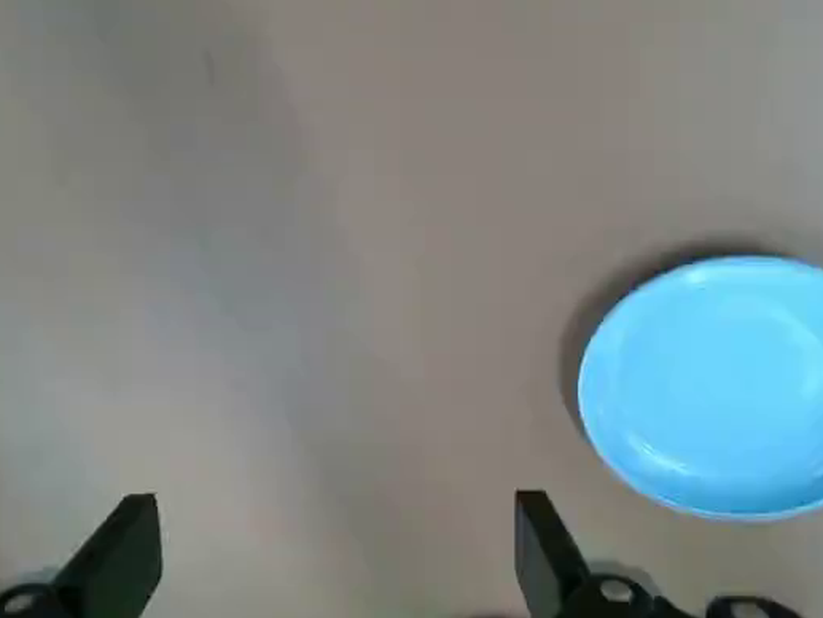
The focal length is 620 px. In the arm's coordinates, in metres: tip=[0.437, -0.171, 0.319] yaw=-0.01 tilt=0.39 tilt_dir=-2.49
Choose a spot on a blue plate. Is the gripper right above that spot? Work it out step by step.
Blue plate: at (733, 373)
Going straight down, the gripper lands at: (503, 210)
Error right in the picture ≈ 0.165 m
Error up in the picture ≈ -0.102 m
Picture right, in the arm's axes = (cos(yaw), sin(yaw)) = (cos(-0.01), sin(-0.01)) = (1.000, -0.010)
Picture up, in the arm's axes = (-sin(yaw), cos(yaw)) = (0.010, 1.000)
Move = error right × picture right + error up × picture up = 0.165 × (1.000, -0.010) + (-0.102) × (0.010, 1.000) = (0.164, -0.104) m
Target = tip + move = (0.437, -0.171) + (0.164, -0.104) = (0.601, -0.275) m
Length of the move = √(0.164² + (-0.104)²) = 0.194 m
Lined up (within 0.02 m)? 0.194 ≥ 0.02, so no
